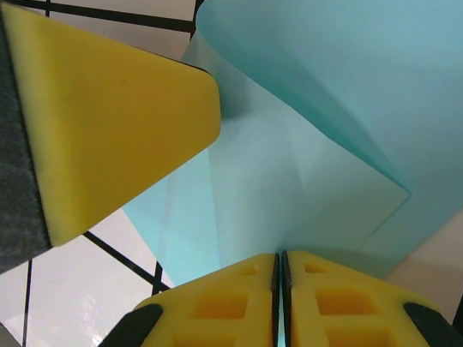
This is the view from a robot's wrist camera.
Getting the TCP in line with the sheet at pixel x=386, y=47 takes 3cm to the right and 6cm up.
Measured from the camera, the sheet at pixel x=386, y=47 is 8cm away.
